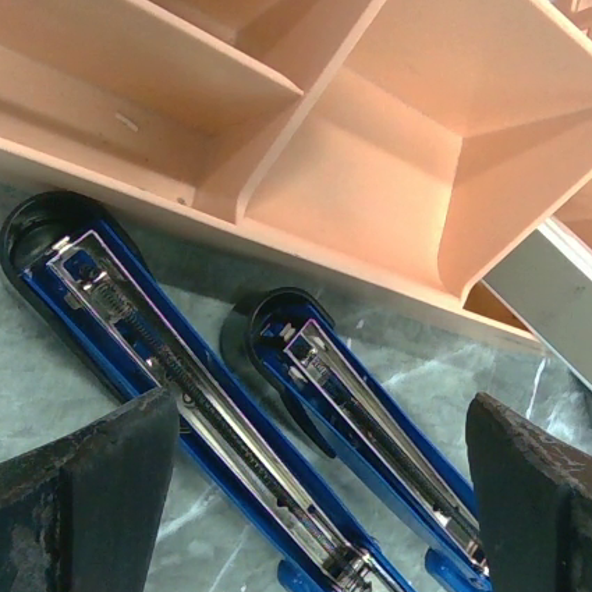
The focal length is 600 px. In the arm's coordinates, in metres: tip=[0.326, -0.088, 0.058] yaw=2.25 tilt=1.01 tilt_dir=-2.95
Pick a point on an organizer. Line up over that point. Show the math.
Organizer: pixel (351, 134)
Going straight down, the gripper lands at: (251, 386)
Offset right in the picture ≈ 0.025 m
Offset up in the picture ≈ 0.075 m
Picture right, in the arm's axes = (cos(yaw), sin(yaw)) = (cos(2.25), sin(2.25)) = (-0.628, 0.778)
Picture up, in the arm's axes = (-sin(yaw), cos(yaw)) = (-0.778, -0.628)
Move = offset right × picture right + offset up × picture up = 0.025 × (-0.628, 0.778) + 0.075 × (-0.778, -0.628) = (-0.074, -0.028) m
Target = tip + move = (0.326, -0.088) + (-0.074, -0.028) = (0.252, -0.116) m
Distance to move = √((-0.074)² + (-0.028)²) = 0.079 m
Lined up before the move (within 0.02 m)? 0.079 ≥ 0.02, so no
